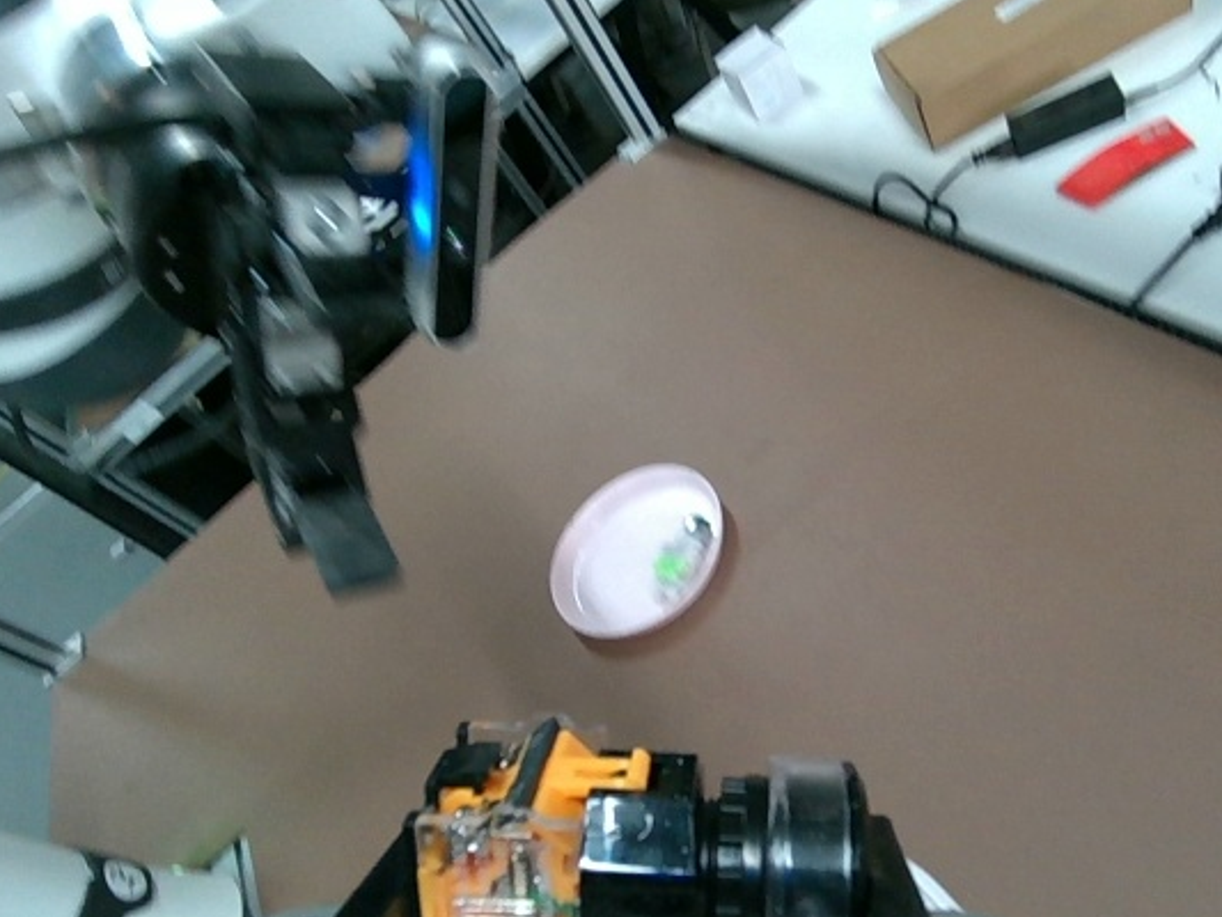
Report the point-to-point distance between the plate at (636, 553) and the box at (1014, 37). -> 65.8 cm.
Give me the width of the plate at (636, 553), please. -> 18.0 cm.
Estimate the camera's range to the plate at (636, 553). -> 82.6 cm.
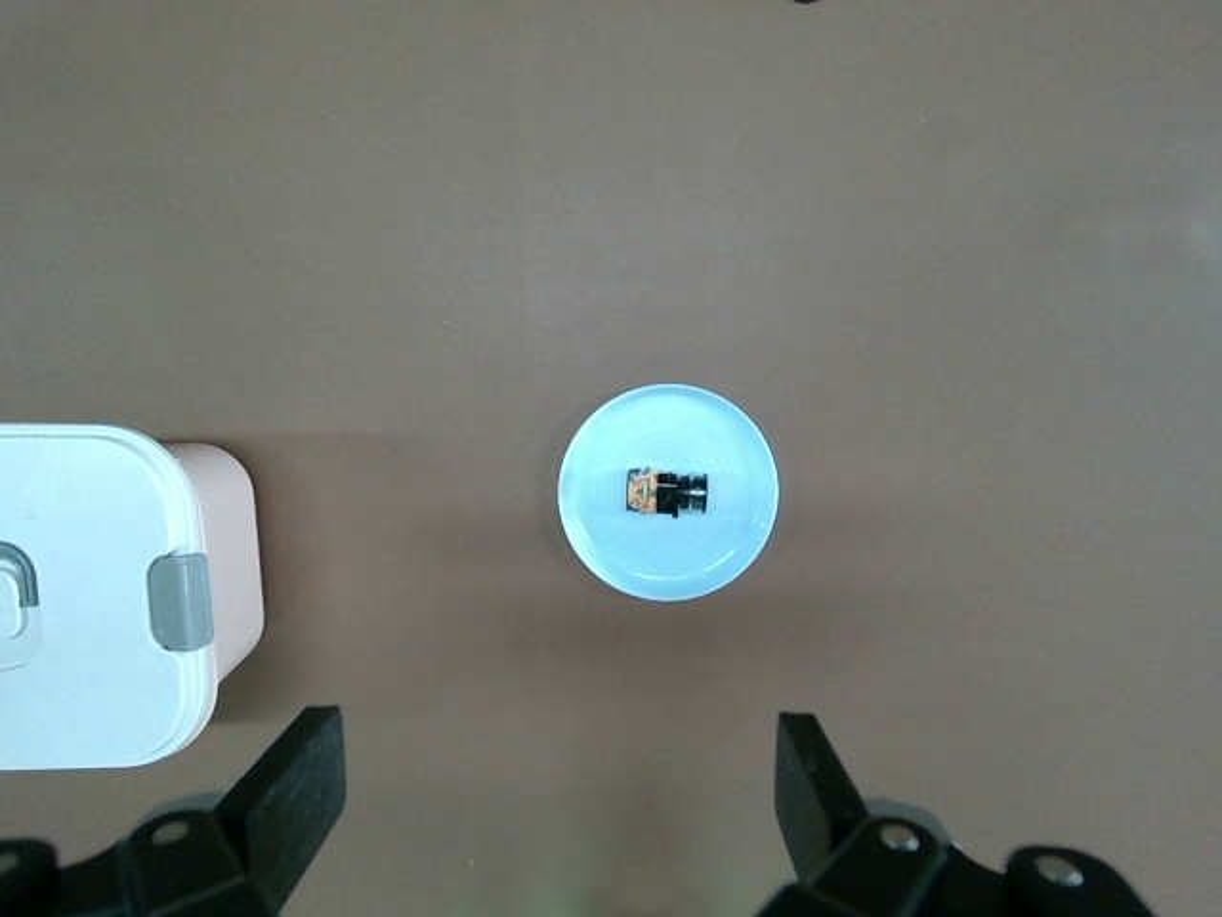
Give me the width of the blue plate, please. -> 18.2 cm.
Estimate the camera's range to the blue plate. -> 62.8 cm.
